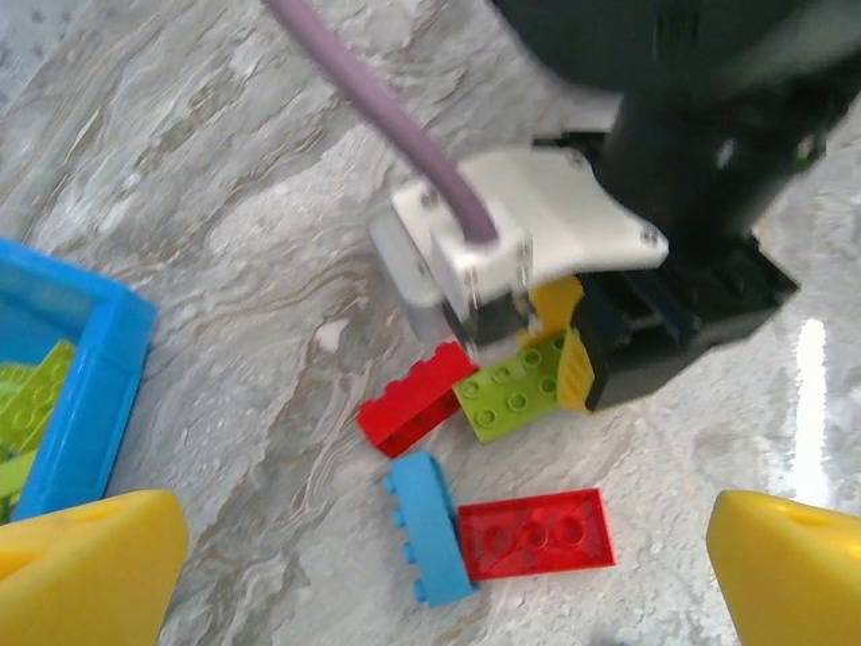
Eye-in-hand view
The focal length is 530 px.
The red lego at <540, 534> is the target; the vertical direction the blue tray at <51, 302> needs to travel in the image is down.
Going from the small blue lego at <417, 483> to the red lego at <540, 534> in camera left/right, up/down and forward/back terms: 5.4 cm to the right, 2.0 cm down and 0.8 cm back.
Horizontal move in the image needed to bring the small blue lego at <417, 483> to the blue tray at <51, 302>: left.
